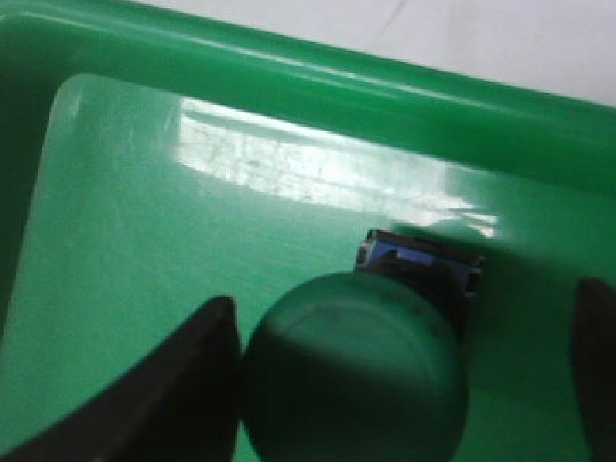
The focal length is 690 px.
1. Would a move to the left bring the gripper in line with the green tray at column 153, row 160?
Yes.
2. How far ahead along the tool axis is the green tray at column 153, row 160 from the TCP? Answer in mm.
91 mm.
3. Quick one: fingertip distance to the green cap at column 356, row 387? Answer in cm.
1.3 cm.
